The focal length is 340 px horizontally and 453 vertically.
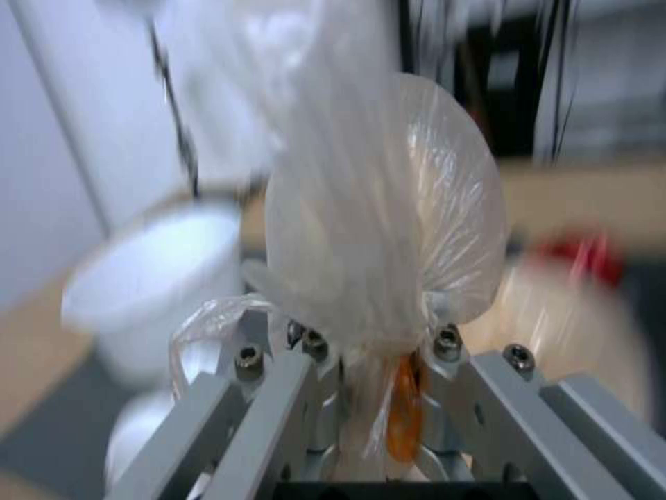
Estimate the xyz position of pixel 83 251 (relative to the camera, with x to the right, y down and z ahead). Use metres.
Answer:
(-0.817, 0.001, 1.083)

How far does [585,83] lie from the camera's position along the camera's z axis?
2.106 m

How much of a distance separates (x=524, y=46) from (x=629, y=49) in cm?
55.1

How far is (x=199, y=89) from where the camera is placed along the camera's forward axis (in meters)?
0.850

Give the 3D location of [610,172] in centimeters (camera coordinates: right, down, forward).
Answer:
(47.3, -10.0, 57.1)

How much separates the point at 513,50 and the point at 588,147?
27.67 inches

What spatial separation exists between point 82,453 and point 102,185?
0.966 metres

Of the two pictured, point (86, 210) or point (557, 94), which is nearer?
point (86, 210)

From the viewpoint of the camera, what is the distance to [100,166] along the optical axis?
1.092m

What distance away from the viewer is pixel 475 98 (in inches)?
94.99

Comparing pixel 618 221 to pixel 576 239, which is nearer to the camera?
pixel 576 239

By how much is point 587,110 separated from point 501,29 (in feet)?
2.225

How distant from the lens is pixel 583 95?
7.001ft

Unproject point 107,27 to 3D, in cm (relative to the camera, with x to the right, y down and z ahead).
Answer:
(-59.1, -43.6, 86.6)

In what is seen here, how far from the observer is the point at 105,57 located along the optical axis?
2.986ft

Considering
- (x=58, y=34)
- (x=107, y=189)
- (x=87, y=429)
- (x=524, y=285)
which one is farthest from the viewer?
(x=107, y=189)

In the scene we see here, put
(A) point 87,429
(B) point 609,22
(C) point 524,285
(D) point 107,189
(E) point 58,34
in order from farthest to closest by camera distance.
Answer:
(B) point 609,22 → (D) point 107,189 → (E) point 58,34 → (A) point 87,429 → (C) point 524,285

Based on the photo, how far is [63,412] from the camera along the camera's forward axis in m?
0.429

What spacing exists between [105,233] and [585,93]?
267.5 cm

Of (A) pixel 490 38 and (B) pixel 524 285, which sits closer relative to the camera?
(B) pixel 524 285

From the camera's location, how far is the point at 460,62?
2346mm

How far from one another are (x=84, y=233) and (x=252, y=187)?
651 millimetres

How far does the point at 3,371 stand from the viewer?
0.531 meters
